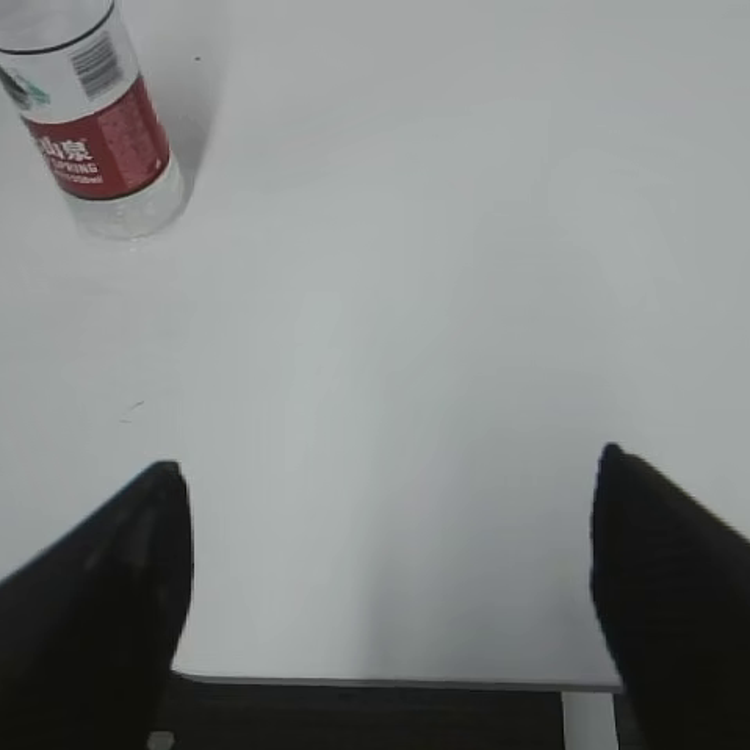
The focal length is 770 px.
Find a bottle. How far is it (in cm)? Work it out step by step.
Location: (61, 54)
Endpoints: (30, 130), (140, 70)
Size in pixels = √((140 − 30)² + (130 − 70)²) = 125 px
True size ≈ 5.9 cm
Distance from the camera = focal length × true size / size in pixels = 770 × 5.9 / 125 = 36.3 cm
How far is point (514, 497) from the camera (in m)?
0.337
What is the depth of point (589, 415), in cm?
35.7
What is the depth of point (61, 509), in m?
0.343
